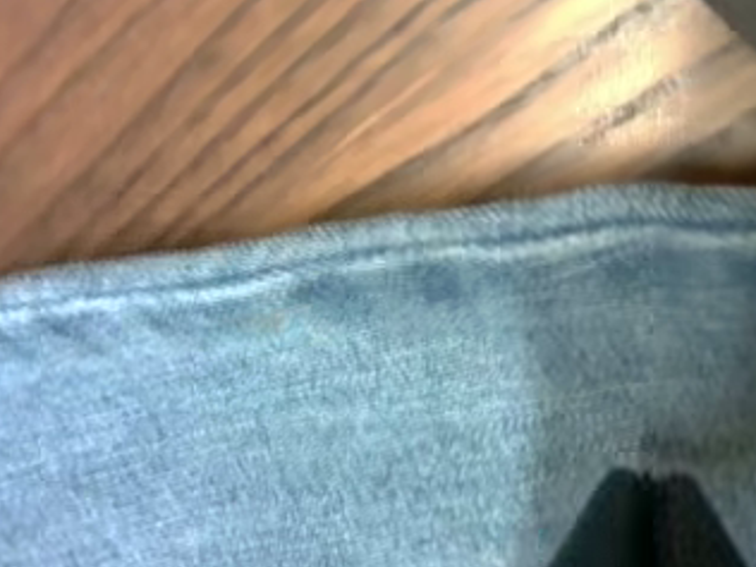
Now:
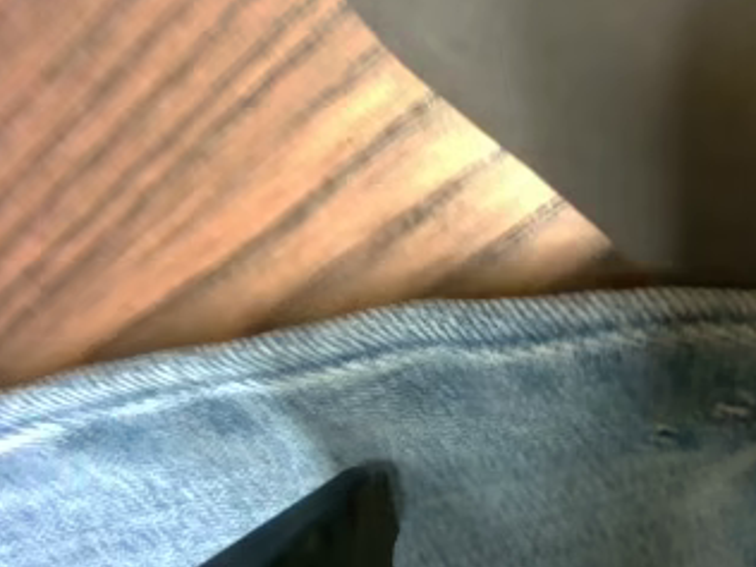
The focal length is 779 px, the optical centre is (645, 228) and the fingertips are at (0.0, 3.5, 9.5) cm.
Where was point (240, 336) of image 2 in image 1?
[466, 204]
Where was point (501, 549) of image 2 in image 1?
[673, 439]
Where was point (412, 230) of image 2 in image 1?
[627, 122]
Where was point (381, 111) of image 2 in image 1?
[606, 8]
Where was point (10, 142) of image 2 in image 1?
[258, 19]
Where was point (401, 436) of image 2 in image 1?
[597, 319]
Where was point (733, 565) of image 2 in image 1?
out of view
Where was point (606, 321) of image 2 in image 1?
out of view
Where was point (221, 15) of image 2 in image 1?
out of view
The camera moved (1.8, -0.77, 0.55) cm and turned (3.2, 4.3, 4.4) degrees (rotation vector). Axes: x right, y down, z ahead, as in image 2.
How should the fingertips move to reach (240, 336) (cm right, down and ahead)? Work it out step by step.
In image 1: (466, 204)
Lens distortion: small
With the camera's turn undone = (466, 204) rotated by (-3.2, -4.3, -4.4) degrees = (404, 264)
Shift in x = 404 - 240 = 164 px
Pixels from centre = 404 - 645 = -241 px
Depth = (focal length × move right - pixels from centre × move ahead) / shift = (779 × 1.8 - (-241) × 0.55) / 164 = (1402.2 - (-132.55)) / 164 = 1534.75 / 164 = 9.4 cm
Right of the camera = (x - centre x) × depth / focal length = (240 - 645) × 9.4 / 779 = -4.9 cm
Down from the camera = (y - centre y) × depth / focal length = (336 - 228) × 9.4 / 779 = 1.3 cm
Offset = (right, down, depth) - fingertips = (-4.9, 1.3, 9.4) - (0.0, 3.5, 9.5) = (-4.9, -2.2, -0.1) cm
Between the fingers? no
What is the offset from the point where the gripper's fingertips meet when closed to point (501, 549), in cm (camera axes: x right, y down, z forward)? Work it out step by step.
In image 1: (673, 439)
Lens distortion: small
With the camera's turn undone = (673, 439) rotated by (-3.2, -4.3, -4.4) degrees = (633, 486)
Shift in x = 633 - 501 = 132 px
Pixels from centre = 633 - 645 = -12 px
Depth = (focal length × move right - pixels from centre × move ahead) / shift = (779 × 1.8 - (-12) × 0.55) / 132 = (1402.2 - (-6.6)) / 132 = 1408.8 / 132 = 10.7 cm
Right of the camera = (x - centre x) × depth / focal length = (501 - 645) × 10.7 / 779 = -2.0 cm
Down from the camera = (y - centre y) × depth / focal length = (549 - 228) × 10.7 / 779 = 4.4 cm
Offset = (right, down, depth) - fingertips = (-2.0, 4.4, 10.7) - (0.0, 3.5, 9.5) = (-2.0, 0.9, 1.2) cm
Between the fingers? maybe
